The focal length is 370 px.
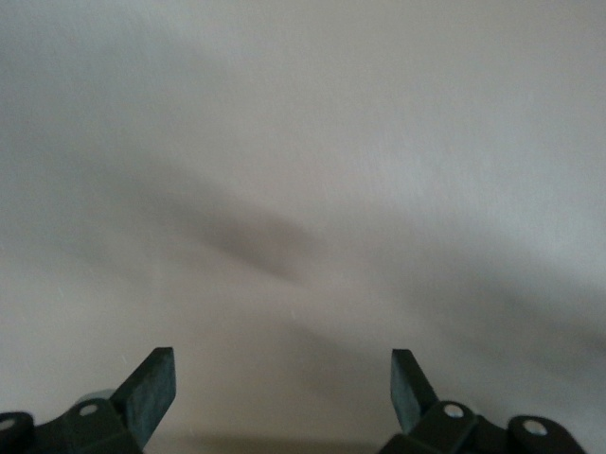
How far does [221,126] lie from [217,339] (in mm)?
134

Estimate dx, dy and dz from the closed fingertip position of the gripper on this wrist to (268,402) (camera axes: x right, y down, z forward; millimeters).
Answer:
(-16, 58, 91)

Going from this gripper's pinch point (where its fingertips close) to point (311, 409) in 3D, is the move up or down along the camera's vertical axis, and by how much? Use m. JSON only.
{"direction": "down", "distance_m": 0.064}

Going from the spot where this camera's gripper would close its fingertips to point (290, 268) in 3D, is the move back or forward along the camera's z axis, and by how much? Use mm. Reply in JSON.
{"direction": "forward", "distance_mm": 65}

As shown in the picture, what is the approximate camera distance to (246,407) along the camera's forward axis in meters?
0.255

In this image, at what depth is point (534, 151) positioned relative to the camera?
0.220m

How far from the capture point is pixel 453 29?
19.9 centimetres

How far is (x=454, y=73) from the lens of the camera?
0.205 meters

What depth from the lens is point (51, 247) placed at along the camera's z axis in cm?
21.7

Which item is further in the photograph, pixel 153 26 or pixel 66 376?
pixel 66 376

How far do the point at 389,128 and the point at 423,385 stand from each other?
143mm

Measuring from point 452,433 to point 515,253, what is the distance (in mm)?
175

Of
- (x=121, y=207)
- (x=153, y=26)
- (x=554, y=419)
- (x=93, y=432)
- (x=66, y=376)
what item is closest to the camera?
(x=93, y=432)

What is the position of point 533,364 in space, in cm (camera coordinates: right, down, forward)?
(16.3, 9.6, 26.1)

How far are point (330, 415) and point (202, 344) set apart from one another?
0.106 metres

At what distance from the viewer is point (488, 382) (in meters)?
0.262

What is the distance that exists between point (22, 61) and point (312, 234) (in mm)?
181

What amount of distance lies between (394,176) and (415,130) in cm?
2.8

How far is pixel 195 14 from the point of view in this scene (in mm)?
190

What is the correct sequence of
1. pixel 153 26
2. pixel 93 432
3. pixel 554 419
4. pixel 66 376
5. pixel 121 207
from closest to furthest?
pixel 93 432
pixel 153 26
pixel 121 207
pixel 66 376
pixel 554 419

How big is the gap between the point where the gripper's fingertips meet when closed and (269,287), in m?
0.074

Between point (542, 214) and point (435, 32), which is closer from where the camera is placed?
point (435, 32)

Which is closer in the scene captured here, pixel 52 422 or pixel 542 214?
pixel 52 422

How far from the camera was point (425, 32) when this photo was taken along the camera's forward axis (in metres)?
0.199

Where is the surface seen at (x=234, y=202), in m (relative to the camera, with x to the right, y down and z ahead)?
(-0.042, -0.017, 0.217)

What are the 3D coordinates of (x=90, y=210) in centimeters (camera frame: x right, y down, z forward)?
(-12.6, -1.2, 21.3)

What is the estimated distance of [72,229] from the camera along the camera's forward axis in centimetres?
21.5
